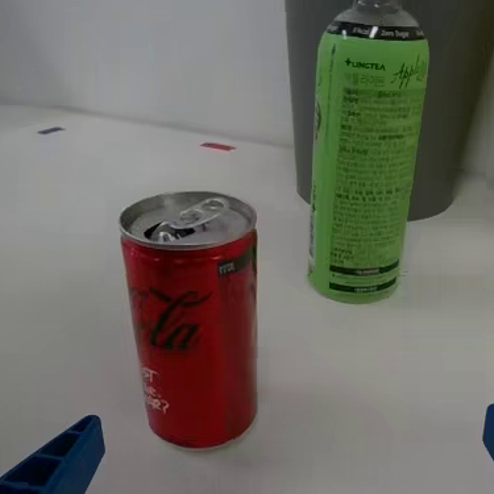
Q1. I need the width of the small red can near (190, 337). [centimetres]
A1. 4.8 centimetres

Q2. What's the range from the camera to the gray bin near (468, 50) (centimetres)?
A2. 39.1 centimetres

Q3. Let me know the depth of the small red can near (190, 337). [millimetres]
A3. 195 millimetres

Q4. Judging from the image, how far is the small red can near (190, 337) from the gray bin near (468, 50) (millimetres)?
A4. 326 millimetres

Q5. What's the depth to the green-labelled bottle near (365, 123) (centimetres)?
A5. 28.0 centimetres

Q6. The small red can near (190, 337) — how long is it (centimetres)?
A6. 11.0 centimetres

